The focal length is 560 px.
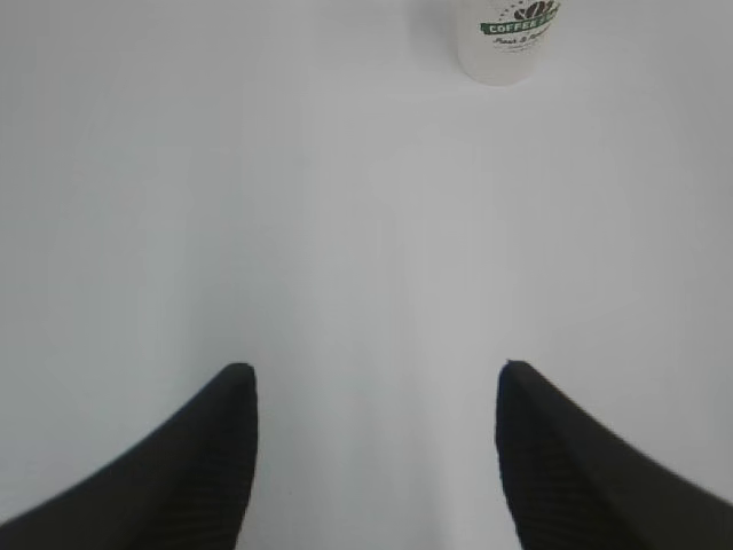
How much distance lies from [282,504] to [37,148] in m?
0.311

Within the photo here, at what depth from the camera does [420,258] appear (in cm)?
36.2

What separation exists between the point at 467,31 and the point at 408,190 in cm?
11.3

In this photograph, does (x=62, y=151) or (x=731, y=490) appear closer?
(x=731, y=490)

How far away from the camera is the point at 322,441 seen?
319 millimetres

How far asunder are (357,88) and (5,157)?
0.264m

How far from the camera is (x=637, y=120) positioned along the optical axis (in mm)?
395

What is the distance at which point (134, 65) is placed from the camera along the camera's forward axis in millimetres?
446

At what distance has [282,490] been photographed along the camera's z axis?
1.013 feet

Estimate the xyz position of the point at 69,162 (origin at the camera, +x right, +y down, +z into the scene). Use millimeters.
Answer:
(-215, -68, 411)

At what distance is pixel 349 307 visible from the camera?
0.351 meters

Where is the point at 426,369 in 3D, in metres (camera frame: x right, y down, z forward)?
(0.035, 0.067, 0.332)

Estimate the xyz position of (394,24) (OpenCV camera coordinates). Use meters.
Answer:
(0.022, -0.184, 0.449)

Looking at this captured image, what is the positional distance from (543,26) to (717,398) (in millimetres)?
247

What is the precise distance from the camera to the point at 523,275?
1.157 ft

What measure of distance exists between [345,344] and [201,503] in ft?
0.851

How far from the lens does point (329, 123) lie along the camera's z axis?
0.412 m

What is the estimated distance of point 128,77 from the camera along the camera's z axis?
442 mm

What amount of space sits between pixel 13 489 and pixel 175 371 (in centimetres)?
10.6
